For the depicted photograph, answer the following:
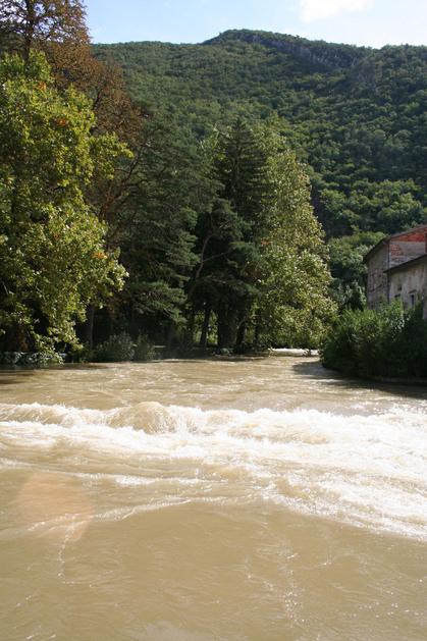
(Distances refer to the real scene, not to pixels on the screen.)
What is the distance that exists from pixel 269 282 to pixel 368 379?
52.5 feet

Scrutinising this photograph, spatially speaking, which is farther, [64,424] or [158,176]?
[158,176]

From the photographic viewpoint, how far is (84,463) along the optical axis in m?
7.23

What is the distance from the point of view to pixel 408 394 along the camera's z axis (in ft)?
52.8

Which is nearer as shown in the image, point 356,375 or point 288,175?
point 356,375

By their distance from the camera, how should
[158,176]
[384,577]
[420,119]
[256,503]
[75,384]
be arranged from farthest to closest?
[420,119] → [158,176] → [75,384] → [256,503] → [384,577]

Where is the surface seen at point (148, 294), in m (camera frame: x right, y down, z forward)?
(-3.28, -1.33, 29.81)

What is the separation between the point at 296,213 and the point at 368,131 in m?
34.7

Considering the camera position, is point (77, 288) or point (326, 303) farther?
point (326, 303)

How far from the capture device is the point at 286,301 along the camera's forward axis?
122 feet

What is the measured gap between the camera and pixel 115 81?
88.5ft

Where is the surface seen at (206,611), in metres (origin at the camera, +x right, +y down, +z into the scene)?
(-0.04, 1.76, 3.58)

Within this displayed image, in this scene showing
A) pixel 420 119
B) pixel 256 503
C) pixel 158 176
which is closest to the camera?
pixel 256 503

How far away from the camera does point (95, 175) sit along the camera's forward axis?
23266 mm

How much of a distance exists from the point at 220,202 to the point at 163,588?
31.5 m

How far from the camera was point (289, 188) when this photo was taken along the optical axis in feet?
135

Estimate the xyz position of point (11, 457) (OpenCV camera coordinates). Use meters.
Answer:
(-2.52, 1.71, 7.42)

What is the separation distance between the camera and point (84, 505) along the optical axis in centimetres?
546

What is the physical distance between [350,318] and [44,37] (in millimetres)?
16772

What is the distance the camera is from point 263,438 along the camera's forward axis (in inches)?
358

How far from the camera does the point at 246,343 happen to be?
3894 centimetres

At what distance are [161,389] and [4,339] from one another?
1053 cm

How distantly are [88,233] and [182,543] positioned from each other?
15.4m
